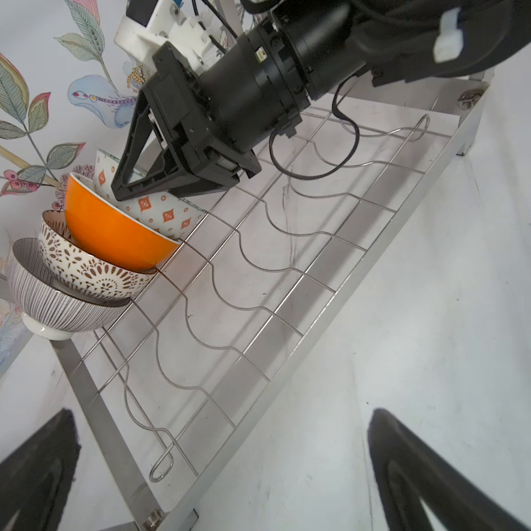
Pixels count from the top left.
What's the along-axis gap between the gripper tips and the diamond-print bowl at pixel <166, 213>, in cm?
18.7 centimetres from the fingertips.
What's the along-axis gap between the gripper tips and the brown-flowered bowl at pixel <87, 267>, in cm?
15.1 centimetres from the fingertips.
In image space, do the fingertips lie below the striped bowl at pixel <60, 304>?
Yes.
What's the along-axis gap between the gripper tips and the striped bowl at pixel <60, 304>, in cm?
13.6 centimetres from the fingertips.
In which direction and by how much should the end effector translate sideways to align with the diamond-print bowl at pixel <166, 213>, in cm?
Approximately 4.6 centimetres to the left.
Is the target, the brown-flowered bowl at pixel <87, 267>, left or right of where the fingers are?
I'm going with left.
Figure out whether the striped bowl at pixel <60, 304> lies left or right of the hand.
Left, as far as I can tell.
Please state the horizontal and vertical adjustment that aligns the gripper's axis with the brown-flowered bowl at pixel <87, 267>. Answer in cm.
Go 10.7 centimetres to the left and 2.6 centimetres down.
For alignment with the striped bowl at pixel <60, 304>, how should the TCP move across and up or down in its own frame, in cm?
The sideways and vertical offset from the gripper's axis to the striped bowl at pixel <60, 304> is 12.7 centimetres to the left and 4.9 centimetres down.
